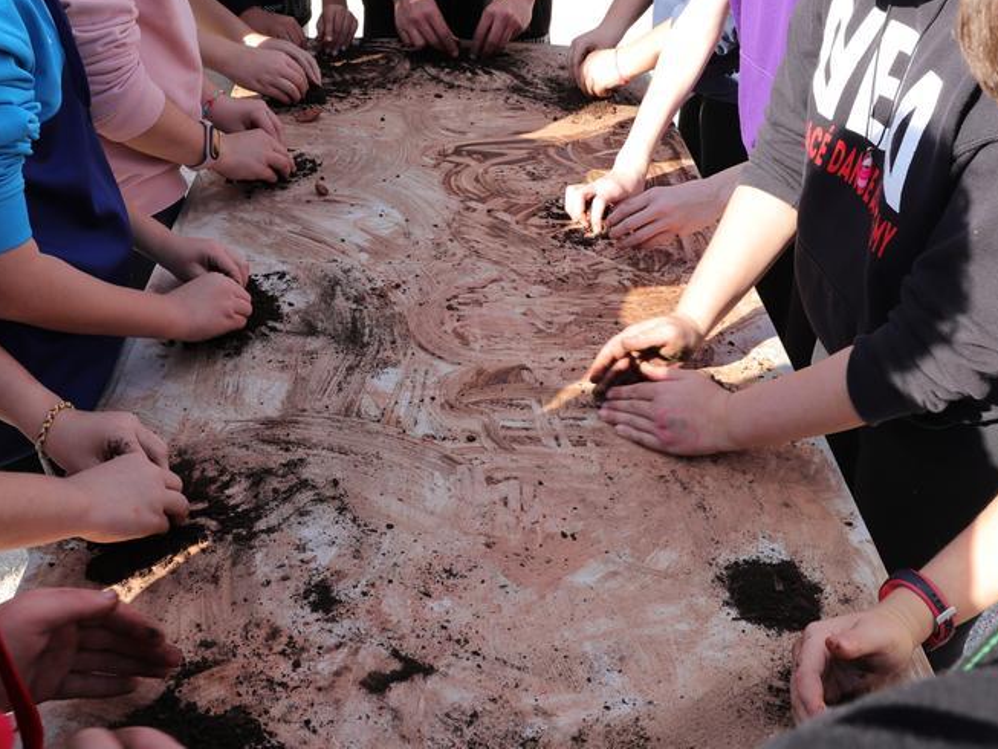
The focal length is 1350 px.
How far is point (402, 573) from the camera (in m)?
1.040
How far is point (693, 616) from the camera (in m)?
1.009
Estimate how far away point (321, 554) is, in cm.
105.6
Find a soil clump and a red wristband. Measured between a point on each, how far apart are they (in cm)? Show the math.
Soil clump: at (772, 593), depth ≈ 102.6 cm
Red wristband: at (928, 601), depth ≈ 98.8 cm
Offset across the image ≈ 10.4 cm
Depth offset = 102.6 - 98.8 = 3.8 cm
Total distance = √(offset across the image² + depth offset²) = √(10.4² + 3.8²) = 11.1 cm
